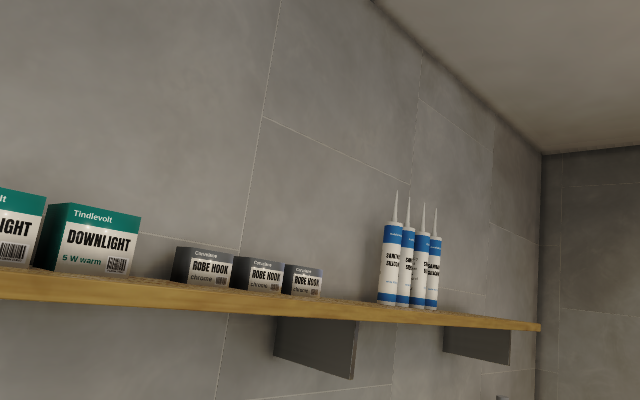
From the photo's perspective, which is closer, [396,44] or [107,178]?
[107,178]

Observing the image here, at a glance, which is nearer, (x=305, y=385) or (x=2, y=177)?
(x=2, y=177)

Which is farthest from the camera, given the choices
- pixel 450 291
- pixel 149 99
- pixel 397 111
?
pixel 450 291

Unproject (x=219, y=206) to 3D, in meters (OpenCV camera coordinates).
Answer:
(-0.200, 0.013, 0.860)

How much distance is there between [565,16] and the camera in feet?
3.98

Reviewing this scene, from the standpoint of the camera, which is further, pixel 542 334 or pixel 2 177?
pixel 542 334

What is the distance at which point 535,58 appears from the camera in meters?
1.43

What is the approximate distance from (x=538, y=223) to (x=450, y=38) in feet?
4.09

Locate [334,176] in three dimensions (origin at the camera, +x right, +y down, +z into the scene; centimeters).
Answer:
(3.7, -6.0, 110.8)

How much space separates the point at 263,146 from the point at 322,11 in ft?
1.37

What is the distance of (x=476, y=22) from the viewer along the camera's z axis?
4.227 feet

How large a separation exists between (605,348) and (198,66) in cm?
204.6

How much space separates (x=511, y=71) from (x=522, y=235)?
2.783 ft

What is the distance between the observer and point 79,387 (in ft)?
2.19

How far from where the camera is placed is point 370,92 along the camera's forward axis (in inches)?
48.58

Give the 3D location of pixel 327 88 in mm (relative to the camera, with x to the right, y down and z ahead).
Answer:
(19, -285, 1104)

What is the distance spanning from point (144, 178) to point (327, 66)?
570 millimetres

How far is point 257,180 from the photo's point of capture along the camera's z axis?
0.93 metres

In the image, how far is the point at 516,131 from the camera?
2.02 metres

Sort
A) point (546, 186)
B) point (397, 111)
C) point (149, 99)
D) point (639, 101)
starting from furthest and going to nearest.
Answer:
point (546, 186), point (639, 101), point (397, 111), point (149, 99)

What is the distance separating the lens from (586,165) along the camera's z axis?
212.2 centimetres

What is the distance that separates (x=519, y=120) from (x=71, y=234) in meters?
1.86

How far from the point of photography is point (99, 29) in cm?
71.2
